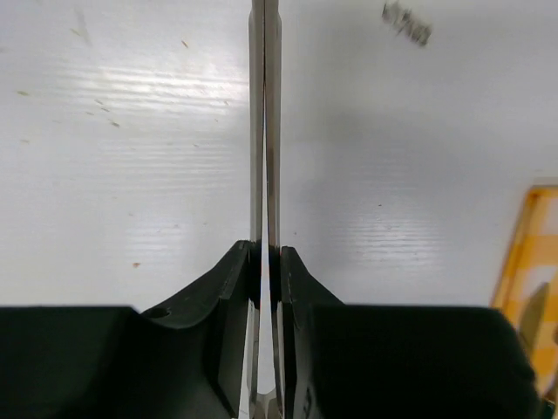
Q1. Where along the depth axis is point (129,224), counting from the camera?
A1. 8.8 in

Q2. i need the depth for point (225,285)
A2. 3.8 in

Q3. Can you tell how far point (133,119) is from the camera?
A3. 7.9 in

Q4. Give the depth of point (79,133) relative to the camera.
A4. 8.0 in

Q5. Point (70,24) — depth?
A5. 7.1 in

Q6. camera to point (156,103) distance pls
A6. 7.7 in

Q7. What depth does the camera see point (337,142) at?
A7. 8.1 in

